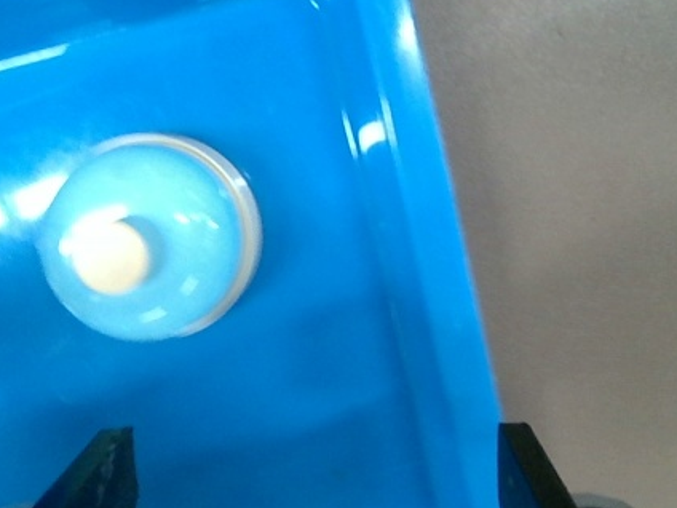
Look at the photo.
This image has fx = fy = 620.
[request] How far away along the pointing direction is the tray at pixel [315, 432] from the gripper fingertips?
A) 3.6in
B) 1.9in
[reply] B)
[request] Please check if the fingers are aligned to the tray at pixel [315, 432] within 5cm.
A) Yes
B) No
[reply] A)
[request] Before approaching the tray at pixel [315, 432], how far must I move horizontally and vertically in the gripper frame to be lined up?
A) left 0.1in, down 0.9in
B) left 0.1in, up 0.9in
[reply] A)
